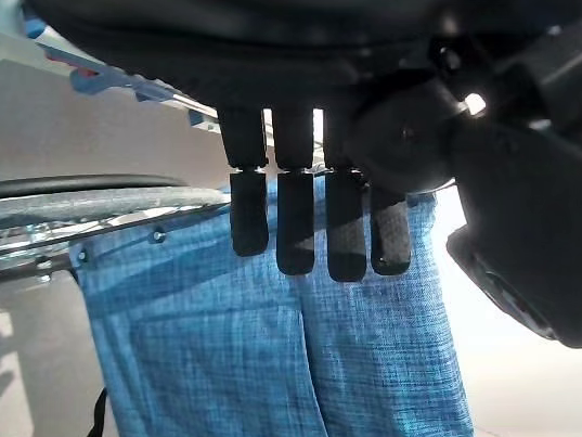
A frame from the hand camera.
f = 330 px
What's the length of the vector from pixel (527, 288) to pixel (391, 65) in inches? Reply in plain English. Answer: The Euclidean distance from pixel (527, 288) to pixel (391, 65) measures 2.0 inches.
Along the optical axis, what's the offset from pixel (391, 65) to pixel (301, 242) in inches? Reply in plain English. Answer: Depth-wise, pixel (301, 242) exceeds pixel (391, 65) by 2.7 inches.
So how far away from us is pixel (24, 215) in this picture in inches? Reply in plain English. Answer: From the viewpoint of this photo, pixel (24, 215) is 8.9 inches away.
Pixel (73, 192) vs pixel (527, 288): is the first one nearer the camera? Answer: No.
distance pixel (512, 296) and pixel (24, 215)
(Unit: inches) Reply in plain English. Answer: The vector from pixel (512, 296) to pixel (24, 215) has a length of 10.5 inches.
